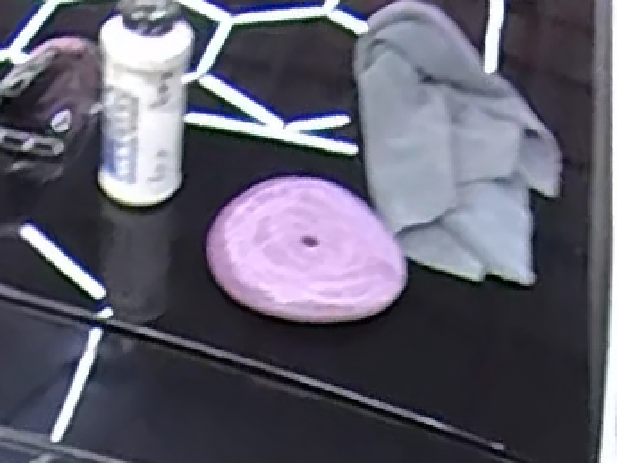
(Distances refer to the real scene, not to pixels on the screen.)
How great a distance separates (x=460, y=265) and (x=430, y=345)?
8.8 cm

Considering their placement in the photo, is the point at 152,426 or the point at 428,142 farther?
the point at 428,142

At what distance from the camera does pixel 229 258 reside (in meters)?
0.78

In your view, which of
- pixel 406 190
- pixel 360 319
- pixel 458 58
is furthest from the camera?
pixel 458 58

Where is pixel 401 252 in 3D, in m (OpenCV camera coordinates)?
(0.071, 0.016, 0.809)

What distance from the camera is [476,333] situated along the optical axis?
78.3 centimetres

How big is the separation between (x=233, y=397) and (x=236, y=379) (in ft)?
0.04

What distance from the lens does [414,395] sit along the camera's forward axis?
753 mm

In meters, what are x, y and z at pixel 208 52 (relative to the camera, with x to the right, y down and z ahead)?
(-0.234, -0.417, 2.436)

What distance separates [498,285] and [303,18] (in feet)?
5.92

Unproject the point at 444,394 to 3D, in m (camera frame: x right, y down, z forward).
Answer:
(0.097, 0.116, 0.756)

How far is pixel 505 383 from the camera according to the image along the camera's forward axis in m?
0.77

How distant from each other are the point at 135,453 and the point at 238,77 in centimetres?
189.2

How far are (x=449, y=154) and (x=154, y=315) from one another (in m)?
0.29

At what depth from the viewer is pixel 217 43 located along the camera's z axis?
2.45 m

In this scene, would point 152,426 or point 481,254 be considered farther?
point 481,254

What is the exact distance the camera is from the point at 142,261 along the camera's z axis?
0.89 m

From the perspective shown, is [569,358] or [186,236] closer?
[569,358]

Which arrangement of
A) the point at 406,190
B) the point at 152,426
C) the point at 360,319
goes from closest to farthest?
the point at 152,426
the point at 360,319
the point at 406,190

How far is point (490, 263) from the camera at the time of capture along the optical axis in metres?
0.84

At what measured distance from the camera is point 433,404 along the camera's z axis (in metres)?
0.75

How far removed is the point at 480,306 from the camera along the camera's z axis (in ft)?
2.64

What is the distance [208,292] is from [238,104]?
4.827 ft
